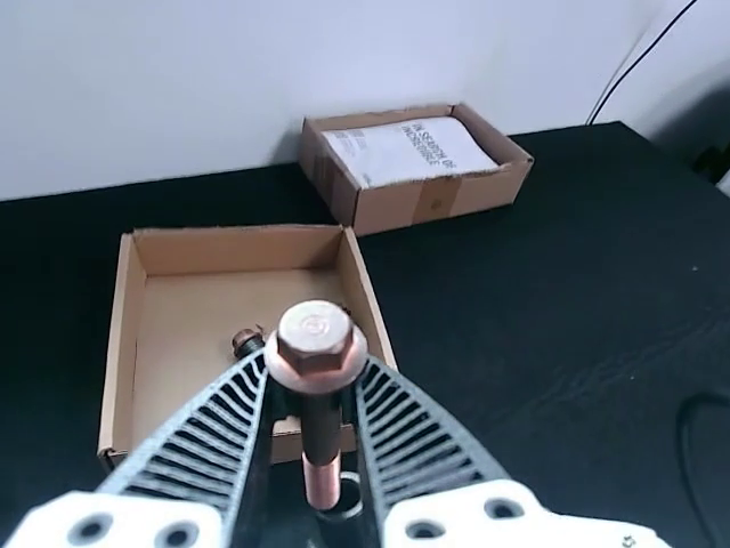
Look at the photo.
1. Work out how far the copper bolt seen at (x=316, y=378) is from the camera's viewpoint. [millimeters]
112 millimeters
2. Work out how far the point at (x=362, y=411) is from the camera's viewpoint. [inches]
4.1 inches
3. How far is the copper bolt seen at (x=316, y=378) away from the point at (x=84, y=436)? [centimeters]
22.0 centimeters
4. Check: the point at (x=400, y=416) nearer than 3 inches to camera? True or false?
false
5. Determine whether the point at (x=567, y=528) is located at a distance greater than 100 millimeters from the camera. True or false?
false
